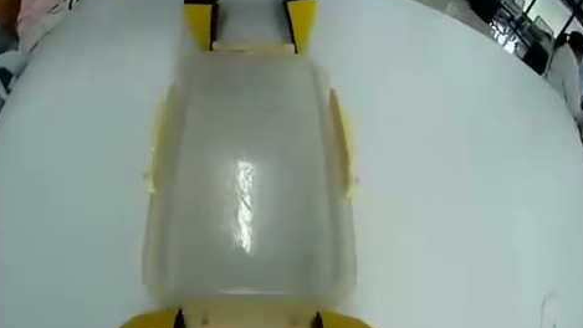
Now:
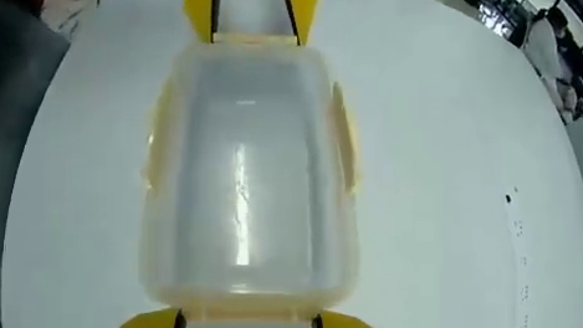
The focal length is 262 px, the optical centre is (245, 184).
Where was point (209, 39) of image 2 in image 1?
moved
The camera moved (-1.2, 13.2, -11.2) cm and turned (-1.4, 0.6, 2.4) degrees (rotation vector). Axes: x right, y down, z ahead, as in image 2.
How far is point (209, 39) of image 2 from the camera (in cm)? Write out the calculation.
Match in image 1: it moved, so can't triangulate
Estimated depth ≈ 17.2 cm
